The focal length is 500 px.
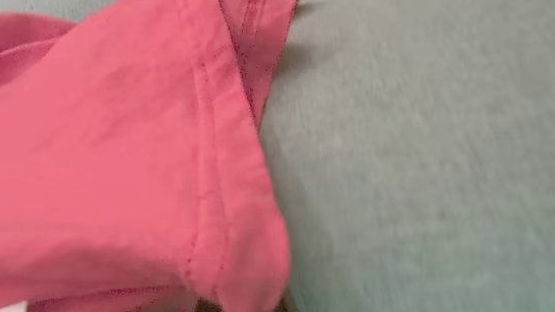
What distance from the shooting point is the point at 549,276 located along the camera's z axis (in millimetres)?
105

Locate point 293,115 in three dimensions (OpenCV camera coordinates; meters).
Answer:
(0.005, -0.013, 0.173)

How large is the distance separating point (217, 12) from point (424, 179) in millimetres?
99

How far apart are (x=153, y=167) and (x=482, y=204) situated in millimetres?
87

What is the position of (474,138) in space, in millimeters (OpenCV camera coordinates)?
(52, -4, 140)

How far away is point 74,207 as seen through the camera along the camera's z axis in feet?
0.434

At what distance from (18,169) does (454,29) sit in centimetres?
15.4

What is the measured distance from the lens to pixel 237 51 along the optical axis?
0.620 feet

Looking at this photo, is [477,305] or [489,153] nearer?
[477,305]

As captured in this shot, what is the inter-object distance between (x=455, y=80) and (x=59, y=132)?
12.9 centimetres

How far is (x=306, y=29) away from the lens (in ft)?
0.723

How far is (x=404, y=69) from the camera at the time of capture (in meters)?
0.175

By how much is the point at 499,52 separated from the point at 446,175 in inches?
2.17

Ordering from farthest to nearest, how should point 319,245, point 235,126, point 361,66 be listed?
point 361,66
point 235,126
point 319,245

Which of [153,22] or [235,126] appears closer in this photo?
[235,126]

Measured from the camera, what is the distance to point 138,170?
0.143 metres

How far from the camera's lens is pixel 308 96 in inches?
7.07

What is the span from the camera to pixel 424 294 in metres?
0.109

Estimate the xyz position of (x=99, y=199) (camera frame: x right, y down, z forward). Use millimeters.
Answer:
(-48, 12, 133)

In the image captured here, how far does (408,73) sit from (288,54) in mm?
54

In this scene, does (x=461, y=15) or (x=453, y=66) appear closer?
(x=453, y=66)

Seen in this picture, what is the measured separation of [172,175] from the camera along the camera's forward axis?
5.42 inches

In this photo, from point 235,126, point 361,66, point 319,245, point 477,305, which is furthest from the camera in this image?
point 361,66
